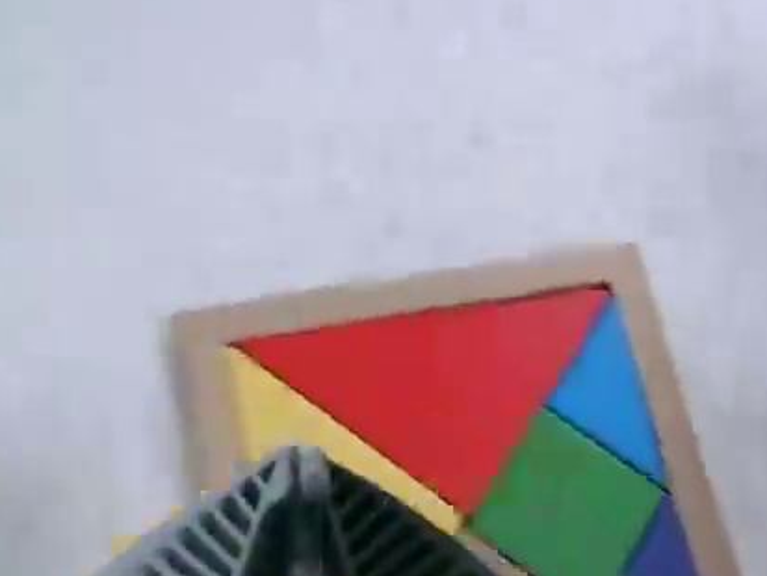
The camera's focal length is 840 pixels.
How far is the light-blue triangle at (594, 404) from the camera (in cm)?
20.0
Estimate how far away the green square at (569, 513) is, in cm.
18.6
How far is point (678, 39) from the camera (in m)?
0.233
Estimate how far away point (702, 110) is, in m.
0.228
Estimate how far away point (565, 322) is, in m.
0.203
